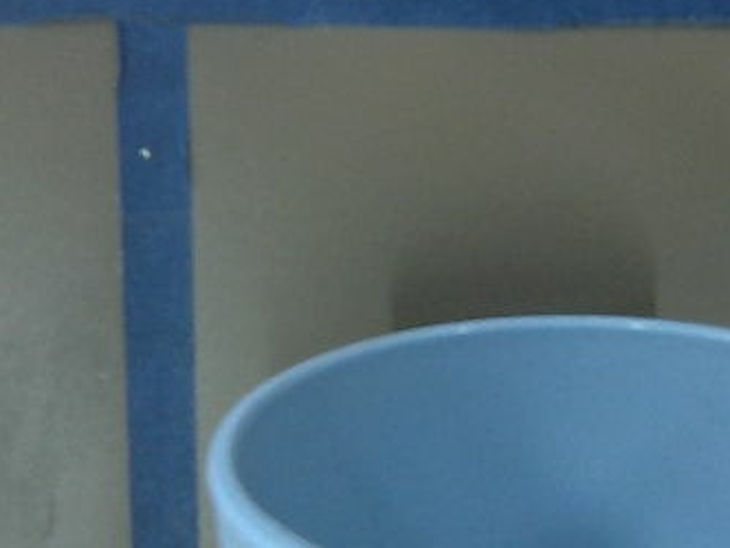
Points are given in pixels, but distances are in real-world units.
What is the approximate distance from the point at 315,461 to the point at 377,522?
0.48 inches

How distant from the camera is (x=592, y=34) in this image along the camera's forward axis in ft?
0.466

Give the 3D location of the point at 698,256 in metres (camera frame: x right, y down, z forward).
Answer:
(0.049, -0.003, 0.146)

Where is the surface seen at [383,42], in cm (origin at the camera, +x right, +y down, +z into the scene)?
(0.3, -3.3, 14.5)

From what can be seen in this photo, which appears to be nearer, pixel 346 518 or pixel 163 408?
pixel 346 518

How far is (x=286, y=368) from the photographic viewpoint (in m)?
0.153

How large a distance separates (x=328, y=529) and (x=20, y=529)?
54 millimetres

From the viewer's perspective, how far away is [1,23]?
14.9 centimetres

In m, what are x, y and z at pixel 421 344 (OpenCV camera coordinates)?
(0.008, 0.010, 0.141)

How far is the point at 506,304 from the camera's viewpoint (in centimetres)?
14.9

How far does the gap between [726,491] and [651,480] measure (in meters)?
0.010

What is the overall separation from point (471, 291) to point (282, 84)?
40 millimetres

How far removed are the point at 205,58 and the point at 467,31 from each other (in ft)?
0.121

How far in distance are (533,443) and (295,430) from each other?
3.3cm

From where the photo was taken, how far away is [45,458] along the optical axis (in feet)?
0.520

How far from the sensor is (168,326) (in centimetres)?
15.4

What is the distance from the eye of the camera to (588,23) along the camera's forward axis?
14.2 centimetres

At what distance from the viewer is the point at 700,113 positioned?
14.2 cm

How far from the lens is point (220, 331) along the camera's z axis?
15.3 centimetres
